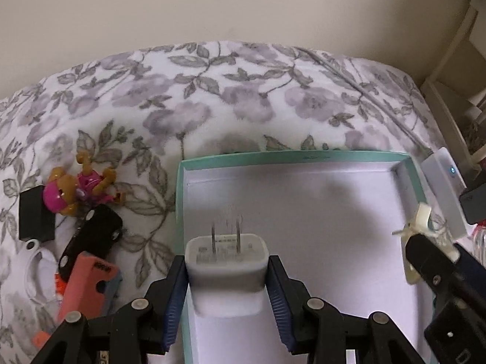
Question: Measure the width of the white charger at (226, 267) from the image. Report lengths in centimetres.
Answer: 4 cm

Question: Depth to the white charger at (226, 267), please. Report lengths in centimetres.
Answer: 11 cm

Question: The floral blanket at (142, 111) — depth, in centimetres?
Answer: 23 cm

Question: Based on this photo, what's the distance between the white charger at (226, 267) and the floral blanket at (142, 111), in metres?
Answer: 0.20 m

